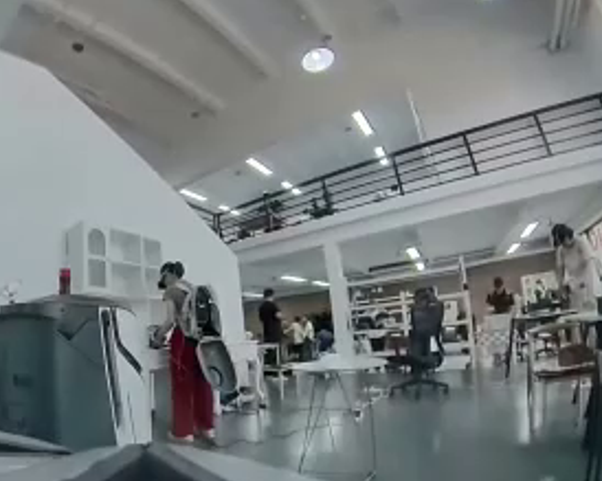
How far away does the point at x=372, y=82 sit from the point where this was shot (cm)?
642.7

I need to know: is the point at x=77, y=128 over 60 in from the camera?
yes

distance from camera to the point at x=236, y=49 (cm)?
582.5

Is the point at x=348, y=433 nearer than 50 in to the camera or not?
no

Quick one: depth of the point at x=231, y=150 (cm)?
721.0

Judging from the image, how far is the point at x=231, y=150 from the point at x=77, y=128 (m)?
4.634

